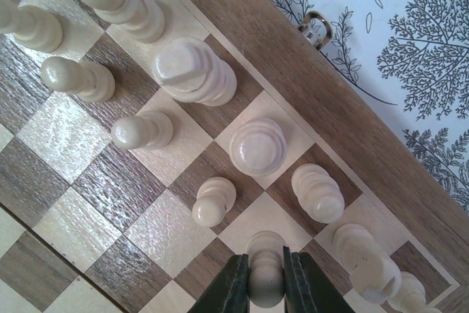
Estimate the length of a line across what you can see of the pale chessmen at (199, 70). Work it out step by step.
Physical span ≈ 1.6 cm
Endpoints: (173, 97), (216, 54)
Span in pixels = √((216 − 173)² + (97 − 54)²) = 61 px
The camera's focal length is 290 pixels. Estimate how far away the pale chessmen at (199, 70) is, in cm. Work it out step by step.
Depth = focal length × physical span / span in pixels = 290 × 1.6 / 61 = 7.6 cm
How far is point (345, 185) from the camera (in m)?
0.126
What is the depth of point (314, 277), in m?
0.073
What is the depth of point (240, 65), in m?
0.118
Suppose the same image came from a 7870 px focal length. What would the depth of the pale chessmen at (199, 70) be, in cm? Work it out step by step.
Depth = focal length × physical span / span in pixels = 7870 × 1.6 / 61 = 206.4 cm
